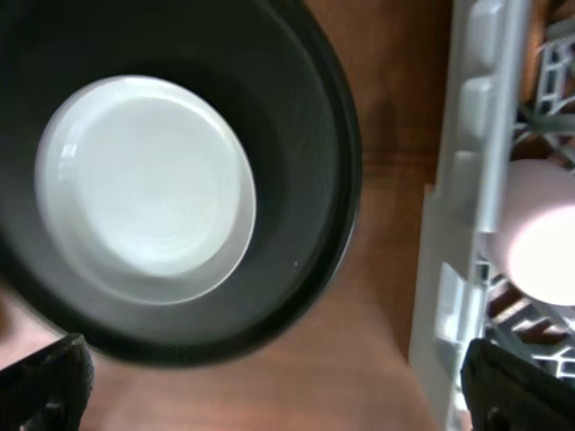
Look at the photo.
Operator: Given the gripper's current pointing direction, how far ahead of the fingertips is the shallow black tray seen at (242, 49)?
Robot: Estimated 25.2 cm.
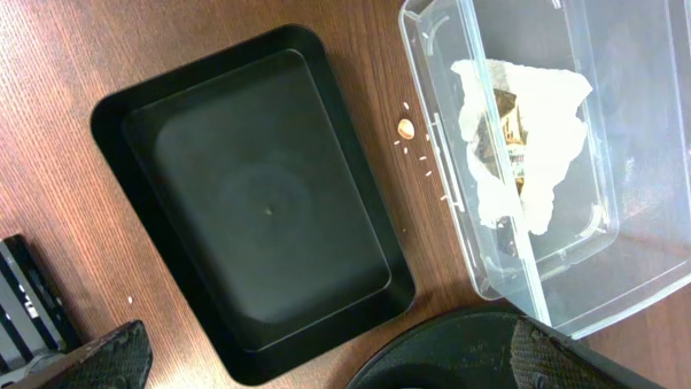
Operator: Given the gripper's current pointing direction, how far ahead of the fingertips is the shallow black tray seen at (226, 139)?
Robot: Estimated 25.1 cm.
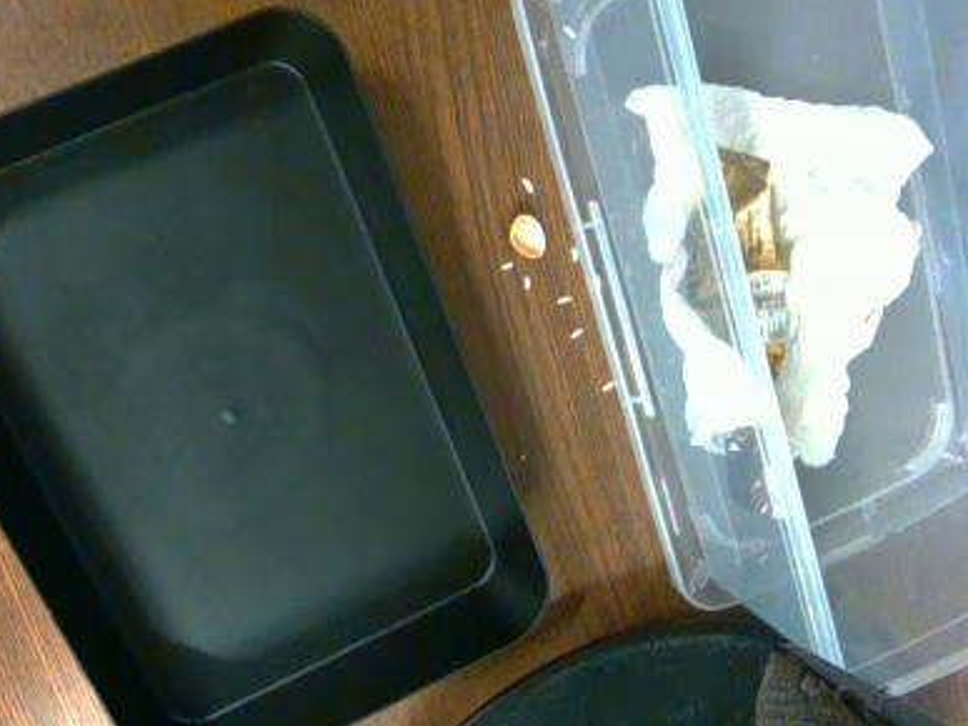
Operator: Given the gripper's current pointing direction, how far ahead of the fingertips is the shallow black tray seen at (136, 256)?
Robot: Estimated 25.1 cm.
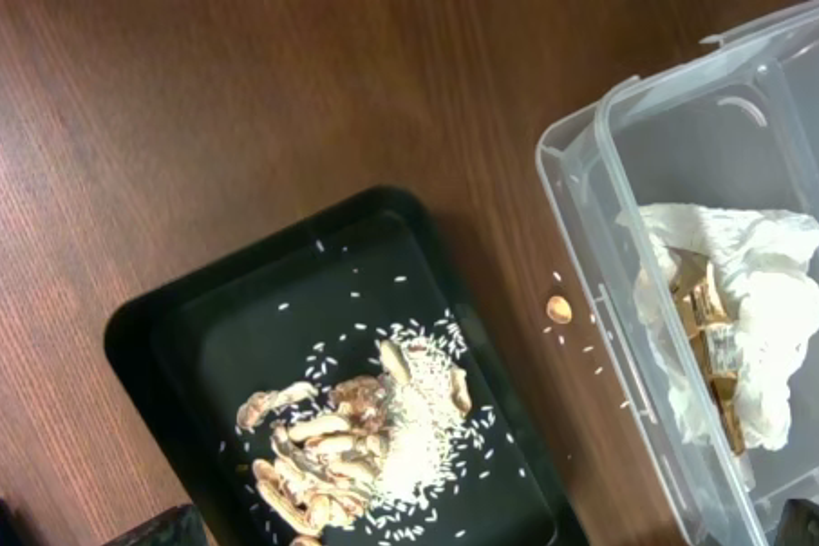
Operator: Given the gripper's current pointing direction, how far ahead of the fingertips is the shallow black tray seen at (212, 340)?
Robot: Estimated 24.1 cm.
